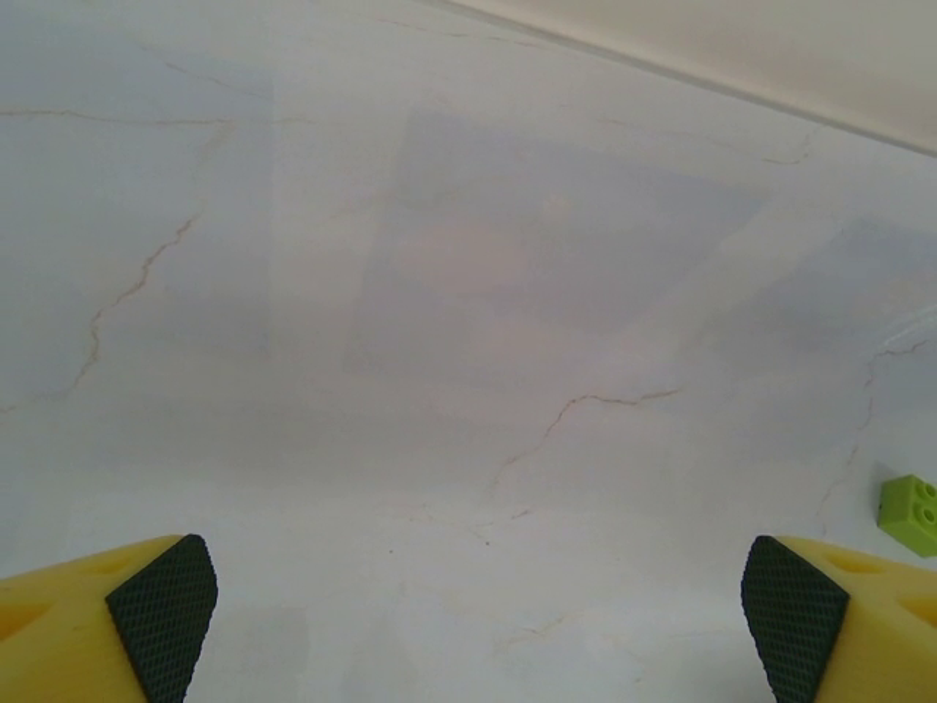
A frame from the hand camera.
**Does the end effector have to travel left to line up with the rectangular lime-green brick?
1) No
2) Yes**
1

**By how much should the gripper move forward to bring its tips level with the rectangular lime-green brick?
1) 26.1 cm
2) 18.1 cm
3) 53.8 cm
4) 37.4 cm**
2

